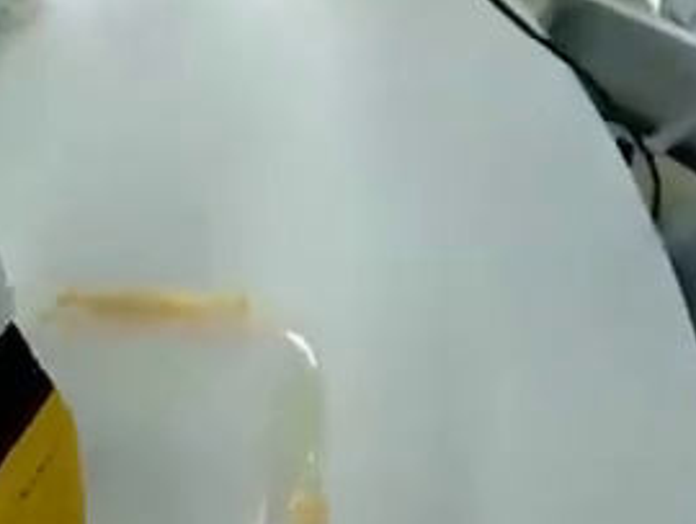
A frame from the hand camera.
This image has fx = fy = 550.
Of the surface at column 599, row 298 and the surface at column 372, row 504, the camera is closer to the surface at column 372, row 504.
Looking through the camera, the round white desk at column 470, row 267 is about 26.8 centimeters away.
Of the surface at column 14, row 445 and the surface at column 444, row 122, the lower depth value goes to the surface at column 14, row 445.
